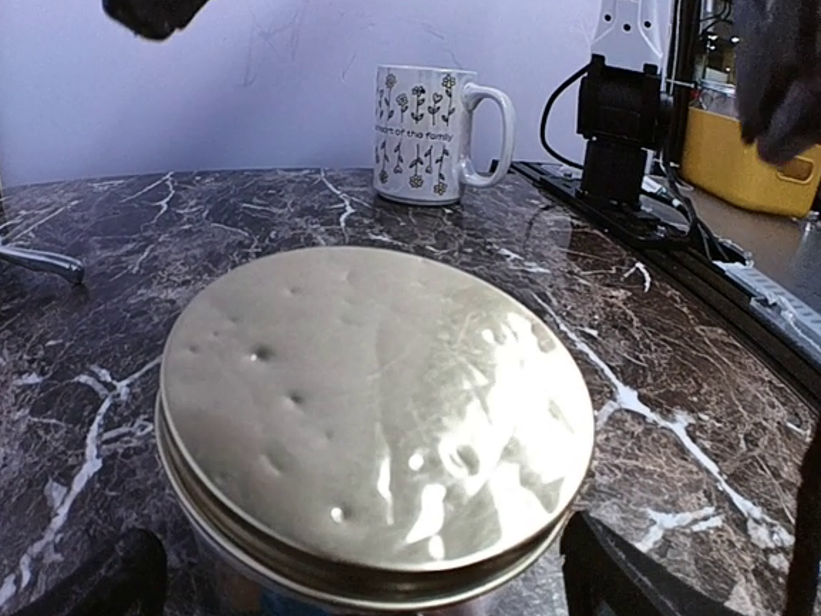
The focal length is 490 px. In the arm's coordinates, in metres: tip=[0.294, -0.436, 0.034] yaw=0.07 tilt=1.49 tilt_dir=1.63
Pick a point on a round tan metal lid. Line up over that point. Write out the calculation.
Round tan metal lid: pixel (376, 407)
Where the gripper would land: (366, 558)
Error right in the picture ≈ -0.001 m
Error up in the picture ≈ 0.004 m
Picture right, in the arm's axes = (cos(yaw), sin(yaw)) = (cos(0.07), sin(0.07)) = (0.998, 0.070)
Picture up, in the arm's axes = (-sin(yaw), cos(yaw)) = (-0.070, 0.998)
Move = error right * picture right + error up * picture up = -0.001 * (0.998, 0.070) + 0.004 * (-0.070, 0.998) = (-0.001, 0.004) m
Target = tip + move = (0.294, -0.436) + (-0.001, 0.004) = (0.293, -0.432) m
Distance to move = sqrt((-0.001)^2 + 0.004^2) = 0.004 m
Lined up to begin with (within 0.02 m)? 0.004 < 0.02, so yes
